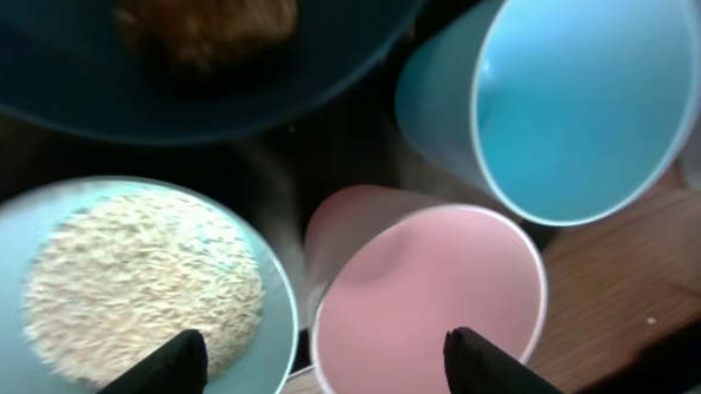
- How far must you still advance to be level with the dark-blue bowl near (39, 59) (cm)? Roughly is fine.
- about 7 centimetres
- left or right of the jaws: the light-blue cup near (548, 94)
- right
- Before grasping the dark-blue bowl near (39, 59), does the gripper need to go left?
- yes
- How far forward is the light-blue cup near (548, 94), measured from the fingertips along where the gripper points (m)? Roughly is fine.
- about 0.09 metres
